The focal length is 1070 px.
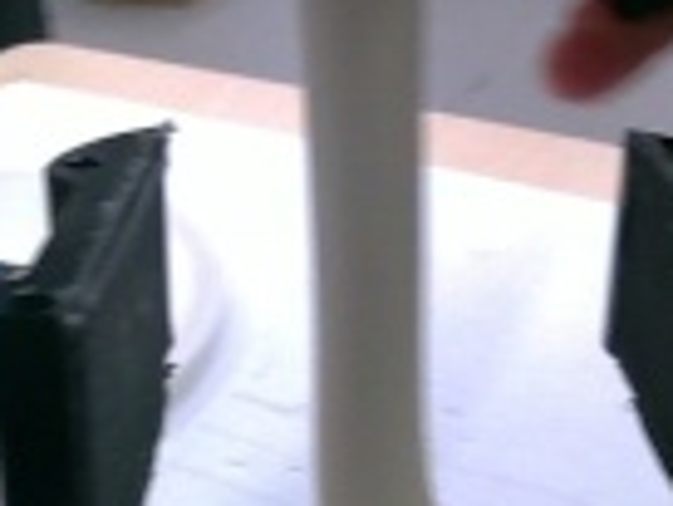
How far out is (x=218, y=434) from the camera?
1.161 feet

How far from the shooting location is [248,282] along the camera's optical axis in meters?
0.433

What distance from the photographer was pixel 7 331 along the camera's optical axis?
76 mm

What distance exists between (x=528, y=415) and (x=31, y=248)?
0.677 feet

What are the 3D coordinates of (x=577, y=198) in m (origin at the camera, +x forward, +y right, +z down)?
(0.499, 0.111, -0.026)

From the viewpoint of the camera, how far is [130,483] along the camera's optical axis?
89 millimetres

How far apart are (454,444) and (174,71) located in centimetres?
35.4

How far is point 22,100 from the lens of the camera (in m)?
0.588

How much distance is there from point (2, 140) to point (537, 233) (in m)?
0.276

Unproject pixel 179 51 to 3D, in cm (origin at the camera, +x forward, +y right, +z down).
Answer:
(238.5, -35.9, -45.9)

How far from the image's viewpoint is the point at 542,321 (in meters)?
0.413

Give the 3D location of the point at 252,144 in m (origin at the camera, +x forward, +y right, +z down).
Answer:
(0.541, -0.043, -0.056)

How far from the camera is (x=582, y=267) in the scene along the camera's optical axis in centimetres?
44.8

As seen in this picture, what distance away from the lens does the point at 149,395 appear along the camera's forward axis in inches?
3.73

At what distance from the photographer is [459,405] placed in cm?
37.0
